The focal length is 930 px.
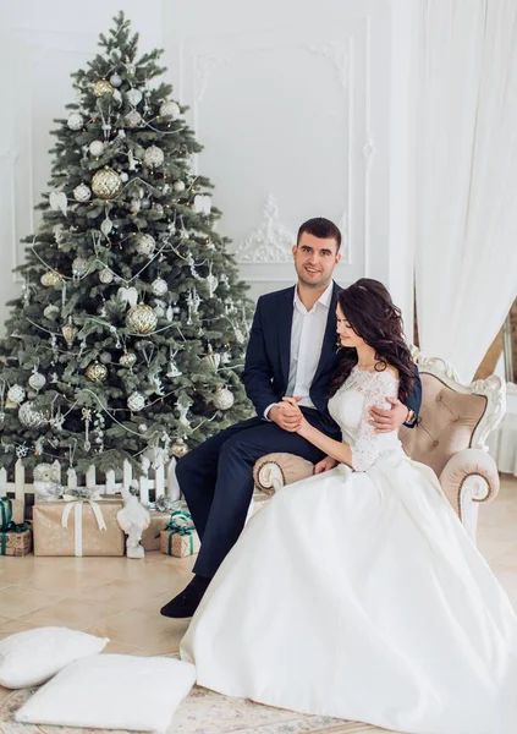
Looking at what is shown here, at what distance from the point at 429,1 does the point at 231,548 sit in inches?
157

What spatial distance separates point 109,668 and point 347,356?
1.51 m

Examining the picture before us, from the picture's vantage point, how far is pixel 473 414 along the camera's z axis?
12.5ft

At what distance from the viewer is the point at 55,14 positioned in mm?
6148

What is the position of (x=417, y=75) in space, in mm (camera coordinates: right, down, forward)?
(1008, -1850, 5926)

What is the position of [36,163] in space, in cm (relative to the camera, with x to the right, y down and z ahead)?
(-148, -135, 620)

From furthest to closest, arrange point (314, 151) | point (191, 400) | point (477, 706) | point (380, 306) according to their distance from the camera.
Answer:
point (314, 151)
point (191, 400)
point (380, 306)
point (477, 706)

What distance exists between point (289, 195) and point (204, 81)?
99cm

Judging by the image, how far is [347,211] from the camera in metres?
5.94

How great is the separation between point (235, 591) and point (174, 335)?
86.5 inches

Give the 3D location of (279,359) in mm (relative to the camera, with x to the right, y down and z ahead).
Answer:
(90, -34, 4039)

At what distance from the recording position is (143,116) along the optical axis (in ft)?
17.1

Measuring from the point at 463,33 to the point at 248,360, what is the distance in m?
2.89

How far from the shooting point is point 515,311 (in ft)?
21.3

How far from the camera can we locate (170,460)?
17.3 ft

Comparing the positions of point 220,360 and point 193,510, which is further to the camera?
point 220,360

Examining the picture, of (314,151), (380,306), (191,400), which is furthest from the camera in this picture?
(314,151)

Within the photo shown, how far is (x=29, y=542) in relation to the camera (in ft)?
16.2

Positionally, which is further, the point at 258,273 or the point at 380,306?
the point at 258,273

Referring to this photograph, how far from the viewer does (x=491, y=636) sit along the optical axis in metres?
3.06

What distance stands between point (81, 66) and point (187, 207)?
1634mm

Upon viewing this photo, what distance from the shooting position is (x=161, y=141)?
523 centimetres
